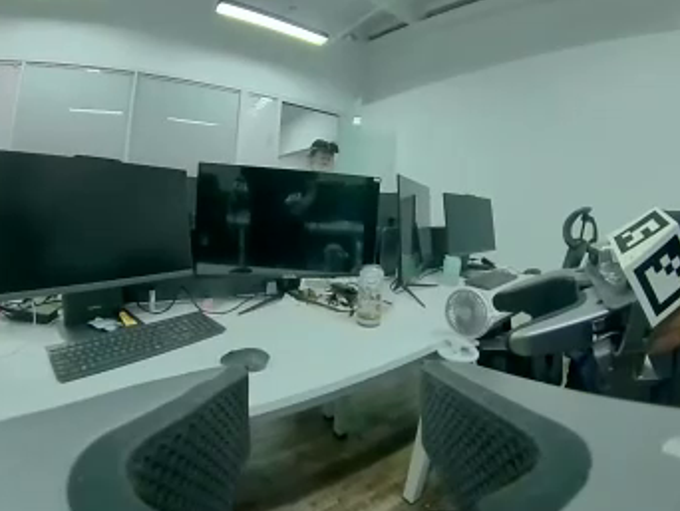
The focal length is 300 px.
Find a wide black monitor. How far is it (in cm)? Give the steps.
Pixel: (267, 221)
Edge pixels: (198, 218), (376, 226)
Span in the image = √((376 − 198)² + (226 − 218)²) = 178 px
Actual span ≈ 60.7 cm
Depth = focal length × actual span / span in the image = 300 × 60.7 / 178 = 102.3 cm
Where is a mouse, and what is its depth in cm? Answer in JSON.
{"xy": [253, 360], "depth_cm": 59.9}
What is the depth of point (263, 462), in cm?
107.4
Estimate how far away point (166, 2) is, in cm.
265.4
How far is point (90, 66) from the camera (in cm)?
233.9
